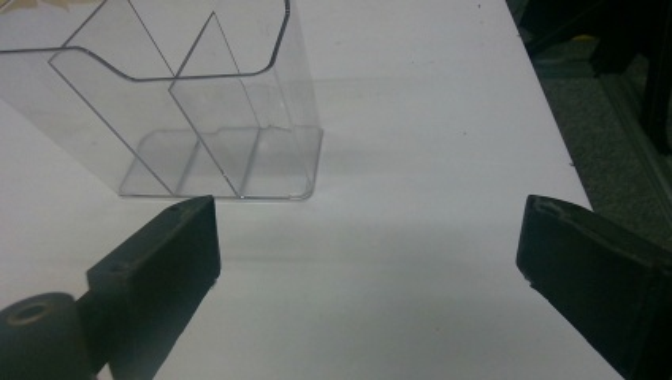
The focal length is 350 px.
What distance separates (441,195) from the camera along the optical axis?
0.648 ft

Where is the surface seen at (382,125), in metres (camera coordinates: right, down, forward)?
(0.033, -0.044, 0.234)

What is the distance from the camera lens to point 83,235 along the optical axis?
210 mm

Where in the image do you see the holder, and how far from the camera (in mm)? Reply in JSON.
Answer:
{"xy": [183, 102], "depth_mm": 145}

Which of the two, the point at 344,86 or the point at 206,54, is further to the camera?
the point at 344,86

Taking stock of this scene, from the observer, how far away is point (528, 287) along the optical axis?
0.164m

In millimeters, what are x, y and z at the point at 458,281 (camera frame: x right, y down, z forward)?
(61, 44, 169)

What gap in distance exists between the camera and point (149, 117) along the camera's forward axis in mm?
156

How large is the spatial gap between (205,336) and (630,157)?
1.374 metres

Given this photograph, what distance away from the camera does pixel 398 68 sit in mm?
266

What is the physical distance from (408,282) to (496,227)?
57 millimetres

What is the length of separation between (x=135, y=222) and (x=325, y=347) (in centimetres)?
14.0

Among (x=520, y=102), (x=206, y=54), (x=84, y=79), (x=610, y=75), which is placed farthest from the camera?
(x=610, y=75)

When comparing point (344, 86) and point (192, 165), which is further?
point (344, 86)

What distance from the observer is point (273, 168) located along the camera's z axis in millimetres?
186

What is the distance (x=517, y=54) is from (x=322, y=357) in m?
0.252

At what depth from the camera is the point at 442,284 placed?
0.169 meters

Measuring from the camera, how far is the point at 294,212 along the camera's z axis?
202mm
